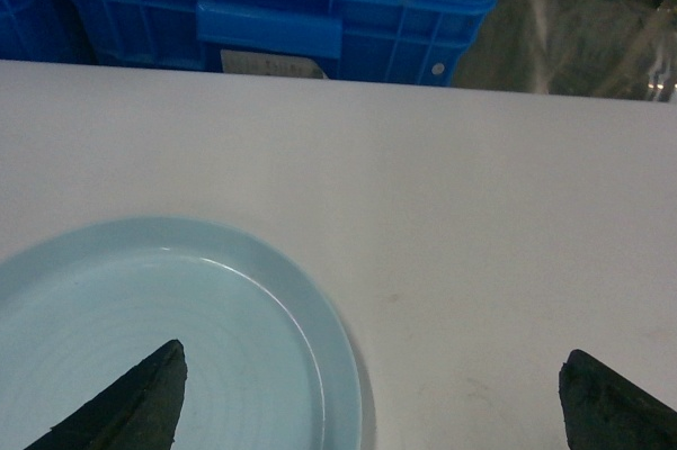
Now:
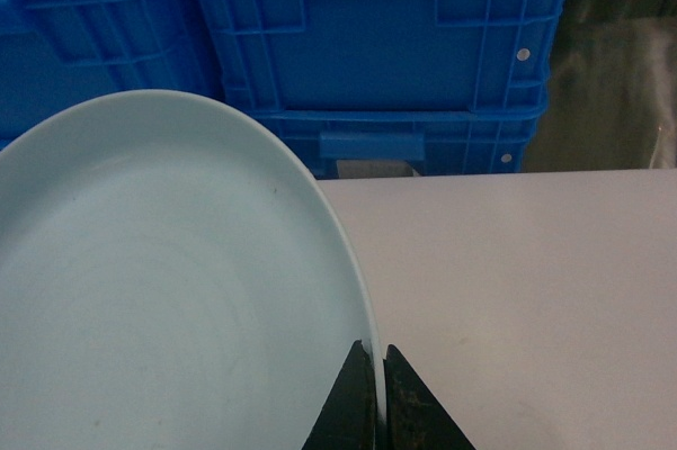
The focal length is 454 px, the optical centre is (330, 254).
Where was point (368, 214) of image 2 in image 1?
[266, 122]
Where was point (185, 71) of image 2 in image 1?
out of view
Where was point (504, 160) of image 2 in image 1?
[434, 71]
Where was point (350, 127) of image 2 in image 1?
out of view
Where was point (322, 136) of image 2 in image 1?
[201, 7]
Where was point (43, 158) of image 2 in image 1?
out of view
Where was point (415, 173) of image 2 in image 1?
[326, 78]
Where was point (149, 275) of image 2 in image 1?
out of view
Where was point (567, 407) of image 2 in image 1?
[526, 382]
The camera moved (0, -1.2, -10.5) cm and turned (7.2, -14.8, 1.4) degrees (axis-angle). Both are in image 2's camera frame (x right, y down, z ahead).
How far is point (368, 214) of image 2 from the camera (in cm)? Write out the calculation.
Match in image 1: (266, 122)
Lens distortion: small
Without the rotation = (266, 122) rotated by (-7.2, 14.8, -1.4) degrees = (382, 183)
Shift in y = 183 - 214 = -31 px
Pixels from centre = 183 - 254 = -71 px
Depth = (focal length × move down - pixels from centre × move ahead) / shift = (454 × (-1.2) - (-71) × (-10.5)) / (-31) = (-544.8 - 745.5) / (-31) = -1290.3 / (-31) = 41.6 cm
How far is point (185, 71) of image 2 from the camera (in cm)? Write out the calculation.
Match in image 1: out of view, so can't triangulate
Depth ≈ 40.8 cm
